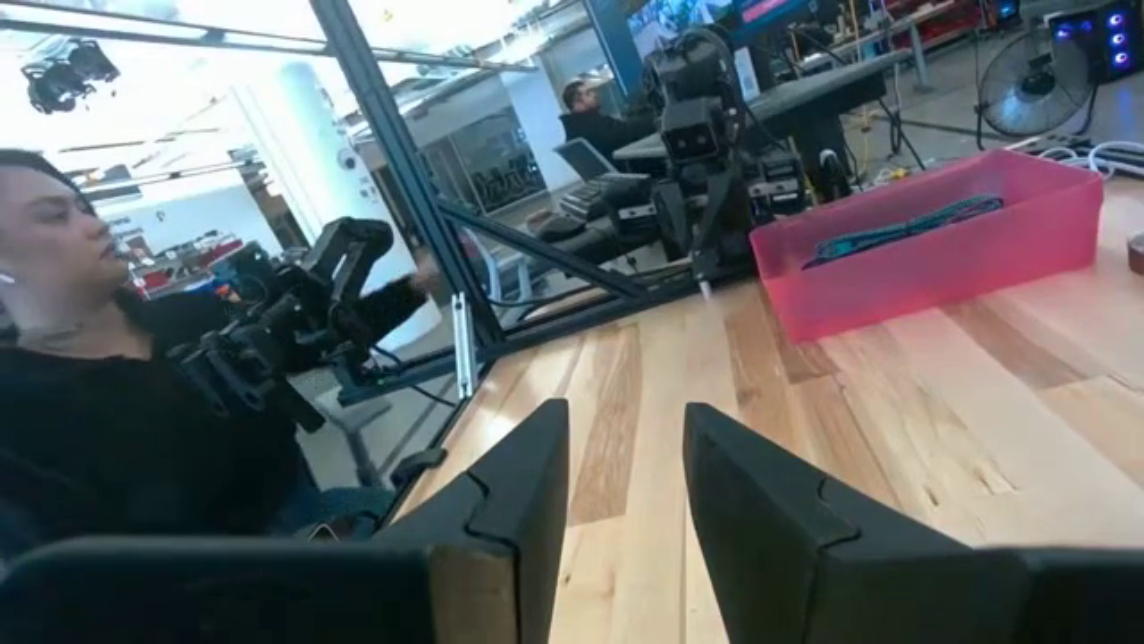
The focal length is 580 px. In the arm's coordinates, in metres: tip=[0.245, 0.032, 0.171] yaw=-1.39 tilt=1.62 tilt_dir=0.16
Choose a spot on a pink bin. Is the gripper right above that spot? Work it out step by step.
Pink bin: at (930, 251)
Going straight down, the gripper lands: below the image
Gap right in the image ≈ 0.235 m
Gap up in the image ≈ 0.352 m
Image right, in the arm's axes = (cos(yaw), sin(yaw)) = (cos(-1.39), sin(-1.39)) = (0.180, -0.984)
Image up, in the arm's axes = (-sin(yaw), cos(yaw)) = (0.984, 0.180)
Move = gap right × image right + gap up × image up = 0.235 × (0.180, -0.984) + 0.352 × (0.984, 0.180) = (0.389, -0.168) m
New position = tip + move = (0.245, 0.032) + (0.389, -0.168) = (0.634, -0.136) m
Length of the move = √(0.389² + (-0.168)²) = 0.424 m
Lined up (within 0.02 m)? 0.424 ≥ 0.02, so no
